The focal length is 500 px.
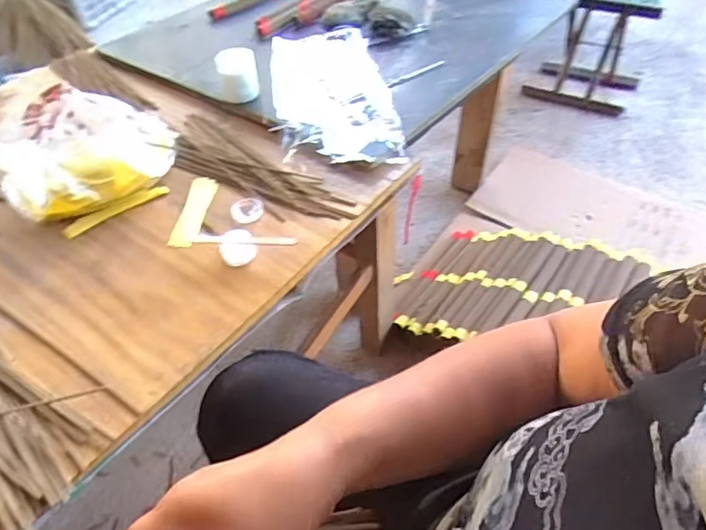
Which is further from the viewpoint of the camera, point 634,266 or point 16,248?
point 634,266

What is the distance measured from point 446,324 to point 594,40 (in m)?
1.128

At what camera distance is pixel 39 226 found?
1.978 feet

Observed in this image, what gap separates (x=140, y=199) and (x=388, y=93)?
418mm

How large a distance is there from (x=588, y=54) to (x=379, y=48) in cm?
95.0

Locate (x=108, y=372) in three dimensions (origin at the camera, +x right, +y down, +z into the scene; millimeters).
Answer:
(-234, 103, 465)

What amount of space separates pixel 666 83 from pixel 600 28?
317mm

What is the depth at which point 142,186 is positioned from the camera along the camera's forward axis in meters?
0.625

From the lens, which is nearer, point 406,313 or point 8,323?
point 8,323

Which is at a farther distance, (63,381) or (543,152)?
(543,152)

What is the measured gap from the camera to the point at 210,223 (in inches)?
24.15

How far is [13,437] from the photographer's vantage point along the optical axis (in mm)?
406

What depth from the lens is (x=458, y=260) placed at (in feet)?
3.459

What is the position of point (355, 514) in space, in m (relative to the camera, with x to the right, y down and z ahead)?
(0.001, 0.144, 0.291)

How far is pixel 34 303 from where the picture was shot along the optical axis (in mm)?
522

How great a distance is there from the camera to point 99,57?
0.944 m

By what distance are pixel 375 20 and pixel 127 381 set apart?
30.36 inches

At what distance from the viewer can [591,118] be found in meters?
1.496

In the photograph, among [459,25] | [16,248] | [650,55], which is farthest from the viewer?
[650,55]

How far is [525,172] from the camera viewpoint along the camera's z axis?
1299 millimetres

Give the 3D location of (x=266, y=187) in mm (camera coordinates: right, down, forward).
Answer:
(-113, -102, 643)

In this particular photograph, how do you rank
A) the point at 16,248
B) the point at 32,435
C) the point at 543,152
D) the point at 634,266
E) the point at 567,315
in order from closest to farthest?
the point at 567,315, the point at 32,435, the point at 16,248, the point at 634,266, the point at 543,152

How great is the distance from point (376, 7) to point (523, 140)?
2.117ft
